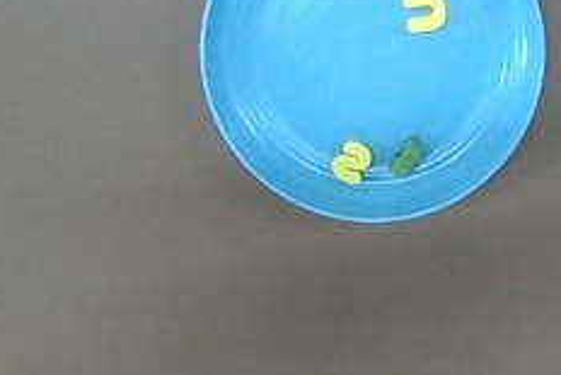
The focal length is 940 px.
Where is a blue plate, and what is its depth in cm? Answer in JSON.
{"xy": [315, 68], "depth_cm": 55.8}
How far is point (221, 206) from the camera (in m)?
0.58
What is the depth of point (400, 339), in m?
0.59
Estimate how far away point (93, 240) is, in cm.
58.2
